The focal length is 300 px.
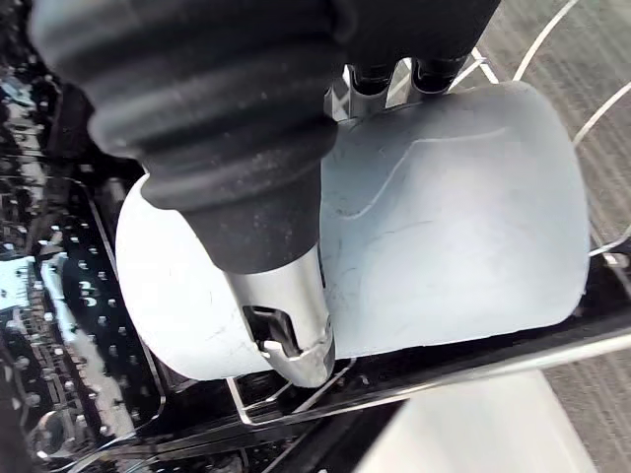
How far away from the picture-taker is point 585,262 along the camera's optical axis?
0.08 meters

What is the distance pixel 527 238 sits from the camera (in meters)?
0.08

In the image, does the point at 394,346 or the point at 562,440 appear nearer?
the point at 394,346

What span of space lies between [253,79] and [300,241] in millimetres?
33

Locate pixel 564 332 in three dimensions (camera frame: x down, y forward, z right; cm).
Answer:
(3.1, 10.6, 9.3)

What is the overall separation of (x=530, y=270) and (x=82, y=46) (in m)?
0.11

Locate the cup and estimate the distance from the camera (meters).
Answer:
[463,227], 0.081 meters

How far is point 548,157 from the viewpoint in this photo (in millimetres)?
76

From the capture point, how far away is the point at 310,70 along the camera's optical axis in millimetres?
46

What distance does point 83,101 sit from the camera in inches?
6.85

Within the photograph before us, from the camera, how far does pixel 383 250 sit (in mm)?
85

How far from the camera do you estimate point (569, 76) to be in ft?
1.57

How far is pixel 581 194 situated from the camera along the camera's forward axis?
76mm

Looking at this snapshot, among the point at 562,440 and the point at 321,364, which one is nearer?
the point at 321,364

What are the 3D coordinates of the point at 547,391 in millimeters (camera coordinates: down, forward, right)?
(251, 509, 415)

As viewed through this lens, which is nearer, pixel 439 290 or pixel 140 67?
pixel 140 67

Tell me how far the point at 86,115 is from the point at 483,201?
0.713 feet

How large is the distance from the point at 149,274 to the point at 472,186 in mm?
97
